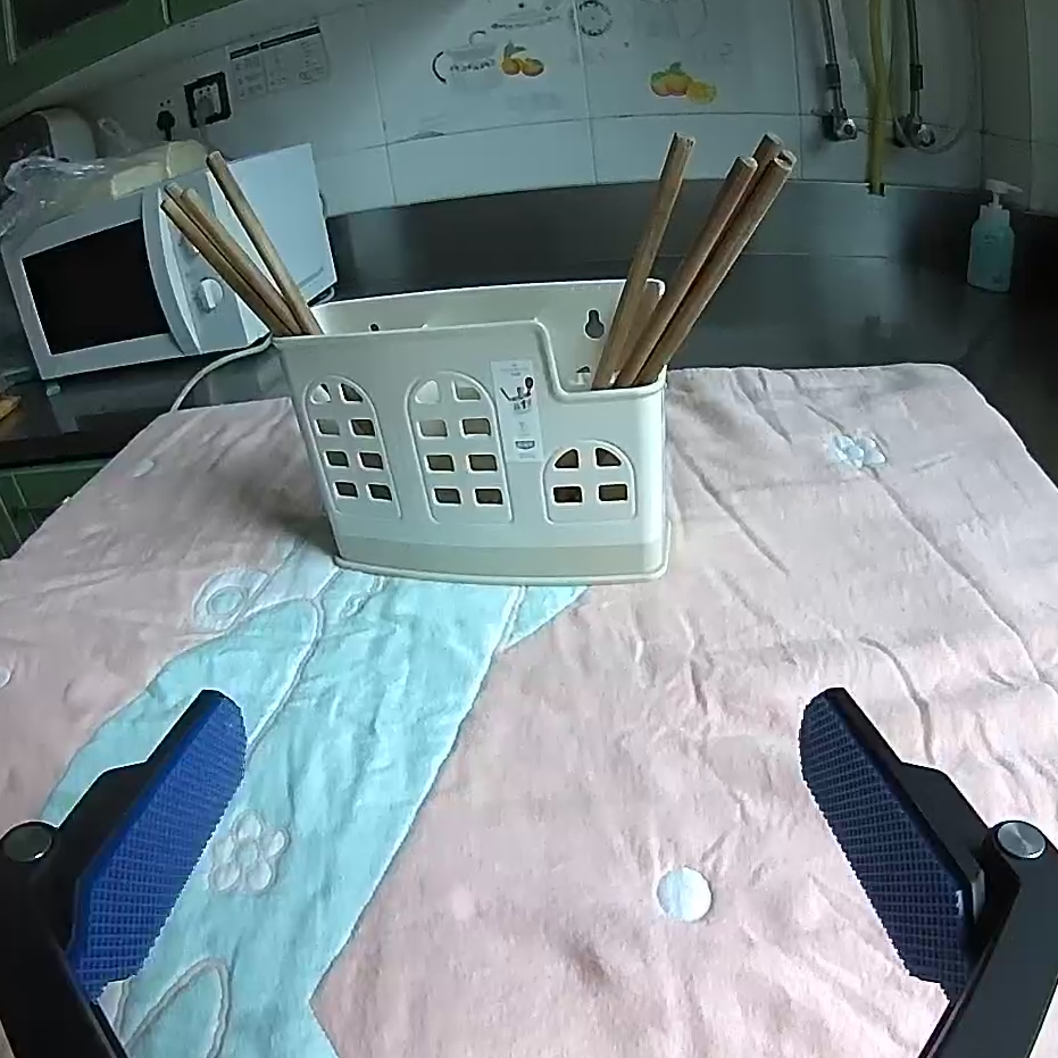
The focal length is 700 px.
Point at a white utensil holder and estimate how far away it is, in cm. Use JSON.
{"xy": [465, 449], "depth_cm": 33.8}
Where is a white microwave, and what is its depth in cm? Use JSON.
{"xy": [111, 290], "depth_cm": 82.5}
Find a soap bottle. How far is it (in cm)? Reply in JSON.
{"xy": [989, 243], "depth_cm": 77.3}
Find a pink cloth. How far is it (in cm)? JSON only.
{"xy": [534, 1033], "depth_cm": 17.6}
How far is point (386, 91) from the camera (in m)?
0.963
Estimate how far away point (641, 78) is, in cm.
90.9
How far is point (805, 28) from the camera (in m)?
0.814
